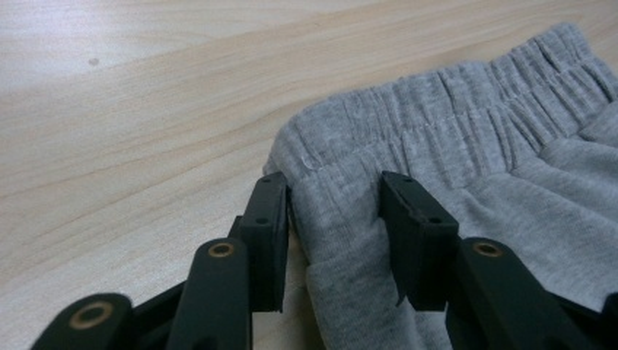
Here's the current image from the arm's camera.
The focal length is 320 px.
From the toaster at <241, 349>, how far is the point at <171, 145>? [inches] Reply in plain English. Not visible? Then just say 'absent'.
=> absent
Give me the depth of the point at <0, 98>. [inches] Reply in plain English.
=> Depth: 4.6in.
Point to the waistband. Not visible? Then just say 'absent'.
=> <437, 124>
